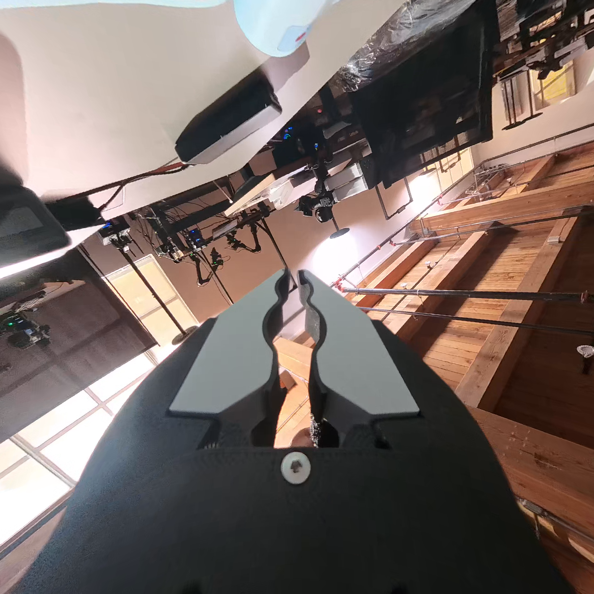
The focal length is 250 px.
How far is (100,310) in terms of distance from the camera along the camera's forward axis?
290.7cm

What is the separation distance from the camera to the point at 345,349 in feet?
0.28

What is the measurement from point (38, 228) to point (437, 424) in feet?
1.08

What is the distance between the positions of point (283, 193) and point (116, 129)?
1.34 meters

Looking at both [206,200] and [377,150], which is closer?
[377,150]

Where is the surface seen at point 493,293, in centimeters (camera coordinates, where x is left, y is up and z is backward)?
(-232.9, 3.8, -295.3)

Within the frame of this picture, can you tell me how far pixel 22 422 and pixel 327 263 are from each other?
15.496ft

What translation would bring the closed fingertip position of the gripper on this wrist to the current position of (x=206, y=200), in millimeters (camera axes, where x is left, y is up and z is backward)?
(1241, 1312, -3268)

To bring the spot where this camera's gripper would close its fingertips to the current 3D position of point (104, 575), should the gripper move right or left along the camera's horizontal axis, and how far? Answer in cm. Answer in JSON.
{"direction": "left", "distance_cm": 2.8}

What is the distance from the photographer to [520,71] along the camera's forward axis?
270.3cm

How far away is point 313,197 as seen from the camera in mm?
1277

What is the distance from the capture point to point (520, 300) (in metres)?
3.00

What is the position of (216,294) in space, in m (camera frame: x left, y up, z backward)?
(1.265, 0.032, -3.913)

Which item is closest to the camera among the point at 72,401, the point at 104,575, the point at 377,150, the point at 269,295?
the point at 104,575

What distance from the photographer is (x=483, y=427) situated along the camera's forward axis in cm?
167.1

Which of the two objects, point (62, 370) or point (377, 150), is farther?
point (62, 370)

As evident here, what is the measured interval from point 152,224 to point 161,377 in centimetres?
324.2

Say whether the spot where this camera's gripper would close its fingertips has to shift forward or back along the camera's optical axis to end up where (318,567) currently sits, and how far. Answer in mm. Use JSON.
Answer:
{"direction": "back", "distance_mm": 114}

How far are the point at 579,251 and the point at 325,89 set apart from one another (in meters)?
4.95

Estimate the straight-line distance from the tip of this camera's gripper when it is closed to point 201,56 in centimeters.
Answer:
17.9

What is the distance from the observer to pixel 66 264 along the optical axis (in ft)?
8.50

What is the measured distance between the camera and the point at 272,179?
1.05 m

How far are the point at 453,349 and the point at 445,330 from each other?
0.41 metres

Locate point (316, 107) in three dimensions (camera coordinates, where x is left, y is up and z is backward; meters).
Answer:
(-0.283, 2.727, -3.587)

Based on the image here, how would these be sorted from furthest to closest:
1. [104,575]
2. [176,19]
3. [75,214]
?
[75,214] → [176,19] → [104,575]

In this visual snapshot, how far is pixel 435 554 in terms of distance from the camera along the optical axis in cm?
4.1
